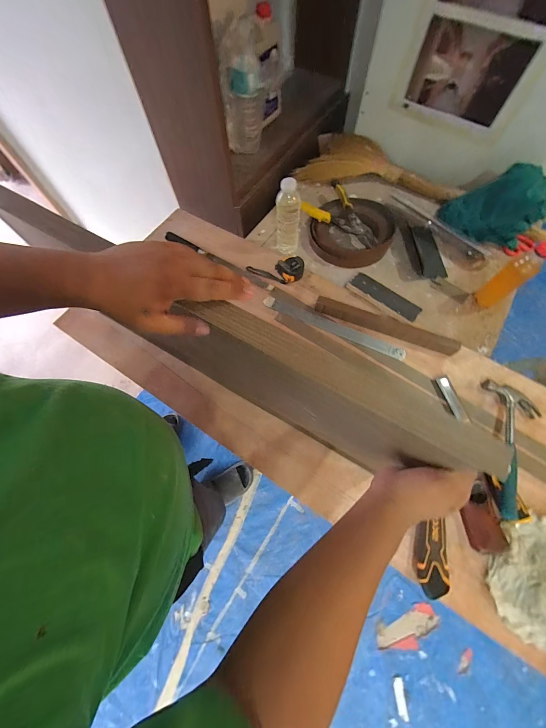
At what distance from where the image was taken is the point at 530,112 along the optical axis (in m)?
0.656

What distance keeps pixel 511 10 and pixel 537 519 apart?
1.001 meters

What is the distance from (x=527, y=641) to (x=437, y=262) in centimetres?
72.9

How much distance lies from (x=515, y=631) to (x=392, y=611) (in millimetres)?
813

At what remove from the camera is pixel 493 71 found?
24.43 inches

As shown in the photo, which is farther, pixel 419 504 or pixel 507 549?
pixel 507 549

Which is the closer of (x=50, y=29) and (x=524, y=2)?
(x=524, y=2)

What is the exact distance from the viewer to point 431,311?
66.8 cm

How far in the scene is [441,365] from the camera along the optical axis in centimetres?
60.3

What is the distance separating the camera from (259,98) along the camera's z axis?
2.261 ft

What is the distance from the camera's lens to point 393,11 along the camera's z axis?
61.9 cm

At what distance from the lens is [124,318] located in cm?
28.0

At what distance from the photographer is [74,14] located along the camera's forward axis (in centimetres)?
53.0

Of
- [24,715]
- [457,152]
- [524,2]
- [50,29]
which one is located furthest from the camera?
[457,152]

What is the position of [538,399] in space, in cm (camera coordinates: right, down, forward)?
(54.2, 6.9, 57.7)

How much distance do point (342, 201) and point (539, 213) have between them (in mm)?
454

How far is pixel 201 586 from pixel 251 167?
1.481m

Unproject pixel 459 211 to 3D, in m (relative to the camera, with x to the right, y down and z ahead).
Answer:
(0.492, -0.407, 0.716)

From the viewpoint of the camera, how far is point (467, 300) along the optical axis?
66.7 centimetres

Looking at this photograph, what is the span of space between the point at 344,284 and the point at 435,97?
586 mm

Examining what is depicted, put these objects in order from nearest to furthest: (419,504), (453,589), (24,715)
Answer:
(24,715) < (419,504) < (453,589)

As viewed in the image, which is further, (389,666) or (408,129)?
(389,666)

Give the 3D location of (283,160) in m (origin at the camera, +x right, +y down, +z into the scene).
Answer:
(0.032, -0.642, 0.839)
